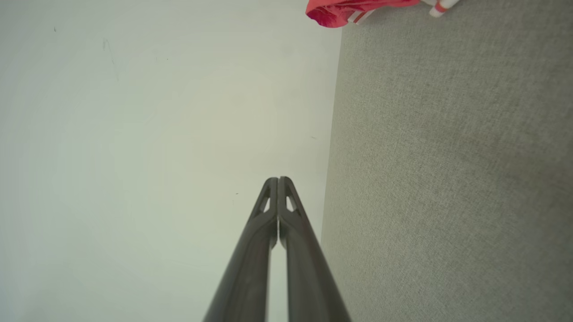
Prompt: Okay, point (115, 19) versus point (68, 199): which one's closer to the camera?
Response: Point (115, 19), by the look of it.

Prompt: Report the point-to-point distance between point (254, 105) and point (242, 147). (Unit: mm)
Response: Roughly 88 mm in a straight line.

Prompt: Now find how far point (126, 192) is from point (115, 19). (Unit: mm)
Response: Just about 318 mm.

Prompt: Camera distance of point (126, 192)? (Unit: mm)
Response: That's 459 mm.

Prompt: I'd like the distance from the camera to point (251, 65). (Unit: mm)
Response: I'd estimate 411 mm.

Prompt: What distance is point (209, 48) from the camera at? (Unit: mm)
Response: The depth is 391 mm.

